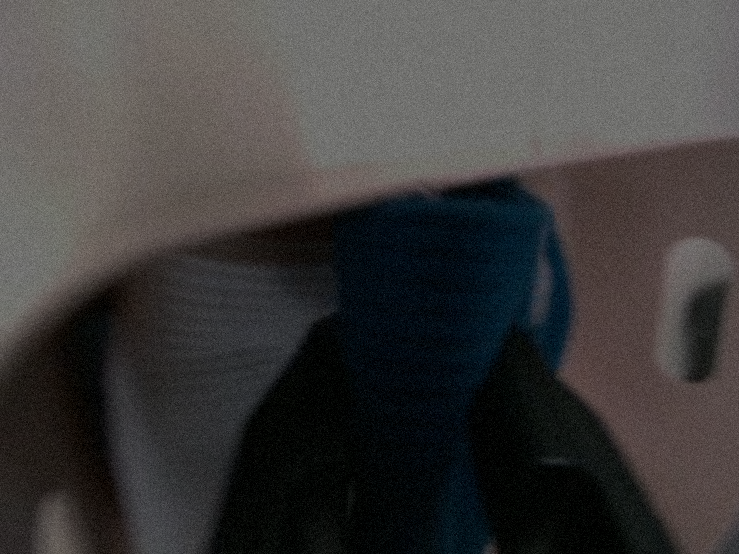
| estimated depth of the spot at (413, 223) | 57 millimetres |
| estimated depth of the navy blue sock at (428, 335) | 59 millimetres |
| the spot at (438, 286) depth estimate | 57 millimetres |
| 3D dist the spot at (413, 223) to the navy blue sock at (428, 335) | 15 millimetres |
